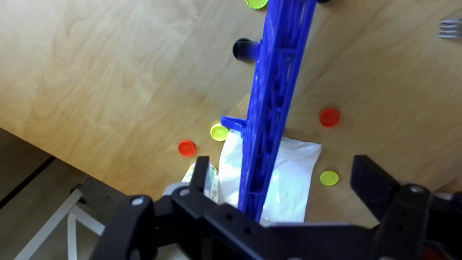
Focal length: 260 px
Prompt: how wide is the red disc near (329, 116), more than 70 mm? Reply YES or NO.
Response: NO

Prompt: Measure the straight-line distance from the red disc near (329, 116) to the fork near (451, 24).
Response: 187 mm

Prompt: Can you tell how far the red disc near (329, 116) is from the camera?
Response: 417 mm

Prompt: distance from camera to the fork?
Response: 339 mm

